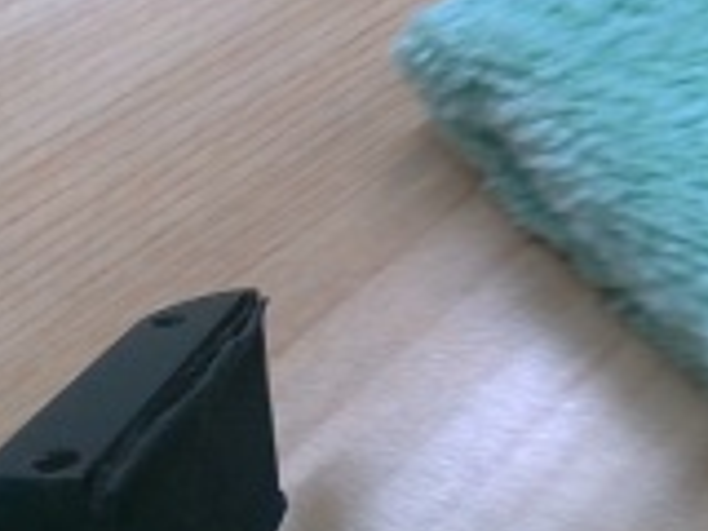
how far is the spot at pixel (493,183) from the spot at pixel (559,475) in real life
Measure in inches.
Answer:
1.7 inches
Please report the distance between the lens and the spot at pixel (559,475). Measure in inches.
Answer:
4.5 inches
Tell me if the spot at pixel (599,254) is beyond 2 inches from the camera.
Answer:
yes
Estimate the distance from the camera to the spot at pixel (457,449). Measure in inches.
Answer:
4.7 inches
